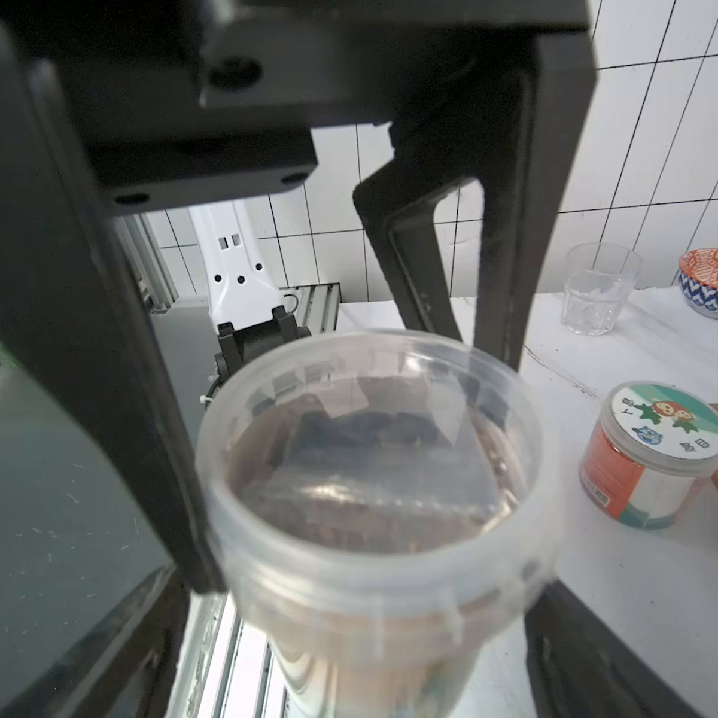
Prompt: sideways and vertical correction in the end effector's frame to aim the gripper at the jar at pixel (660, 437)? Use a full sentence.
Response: To center the jar at pixel (660, 437) on the tool axis, the gripper moves 235 mm to the right and 100 mm down.

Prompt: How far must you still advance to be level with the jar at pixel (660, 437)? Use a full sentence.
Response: The gripper's remaining advance to be level with the jar at pixel (660, 437) is 189 mm.

